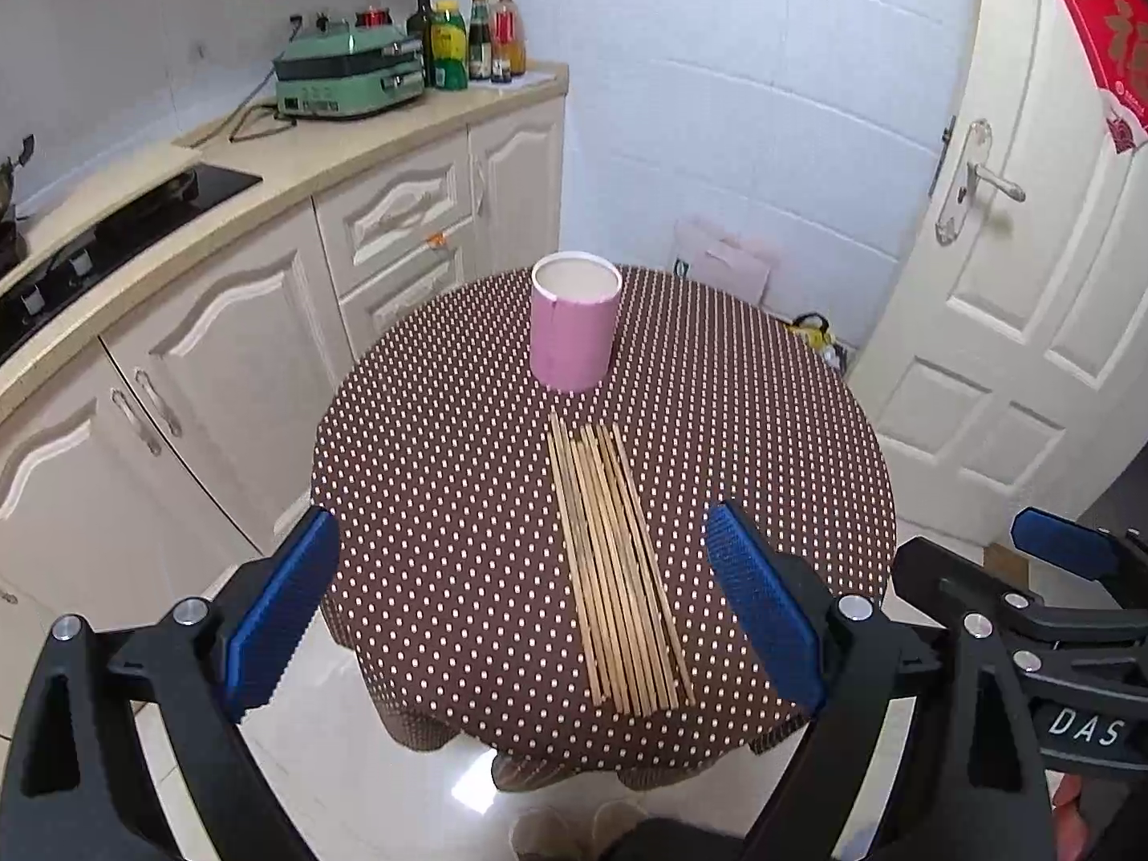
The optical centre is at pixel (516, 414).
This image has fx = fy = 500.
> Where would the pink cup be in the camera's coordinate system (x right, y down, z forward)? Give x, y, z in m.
0.043, -0.037, 0.424
